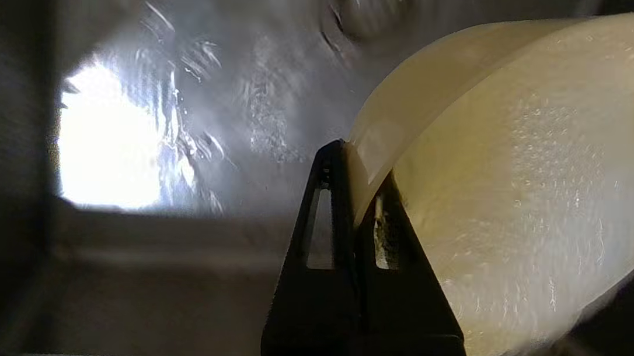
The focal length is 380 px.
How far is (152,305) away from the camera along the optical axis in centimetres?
29.6

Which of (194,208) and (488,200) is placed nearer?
(488,200)

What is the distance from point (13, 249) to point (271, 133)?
0.209 m

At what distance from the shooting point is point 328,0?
1.047ft

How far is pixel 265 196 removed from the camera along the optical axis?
1.186 ft

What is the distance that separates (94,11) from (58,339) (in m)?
0.228

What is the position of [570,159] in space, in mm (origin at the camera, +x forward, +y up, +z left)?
(155, 7, -102)

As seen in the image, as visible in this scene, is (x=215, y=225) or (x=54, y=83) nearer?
(x=54, y=83)

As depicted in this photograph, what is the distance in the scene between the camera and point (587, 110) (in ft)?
0.476

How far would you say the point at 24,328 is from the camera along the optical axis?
0.244 meters

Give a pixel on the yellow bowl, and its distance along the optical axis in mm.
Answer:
(522,190), 163 mm

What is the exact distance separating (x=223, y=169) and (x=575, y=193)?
0.263 m

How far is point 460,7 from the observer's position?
1.179 ft

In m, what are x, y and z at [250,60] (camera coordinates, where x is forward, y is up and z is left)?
(0.316, 0.099, 0.055)

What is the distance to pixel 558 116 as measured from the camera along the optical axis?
149 mm

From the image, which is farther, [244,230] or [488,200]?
[244,230]

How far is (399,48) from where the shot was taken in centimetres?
35.4
